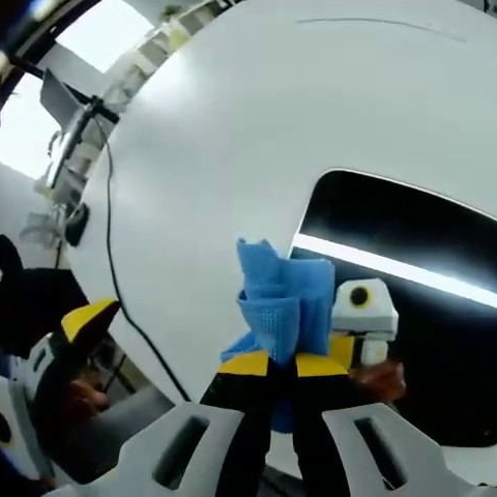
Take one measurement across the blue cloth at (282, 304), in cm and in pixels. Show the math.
Real size ≈ 4.7 cm
Opposite edges: (237, 299), (331, 310)
Size in the image = √((331 - 237)² + (310 - 299)²) = 95 px
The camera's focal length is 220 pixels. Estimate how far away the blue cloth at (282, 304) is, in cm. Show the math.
Depth = focal length × real size / size in the image = 220 × 4.7 / 95 = 10.9 cm
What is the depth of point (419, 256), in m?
0.11
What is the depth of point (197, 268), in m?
0.18
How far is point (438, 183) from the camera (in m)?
0.11
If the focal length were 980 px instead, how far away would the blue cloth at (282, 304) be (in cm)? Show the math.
Depth = focal length × real size / size in the image = 980 × 4.7 / 95 = 48.5 cm
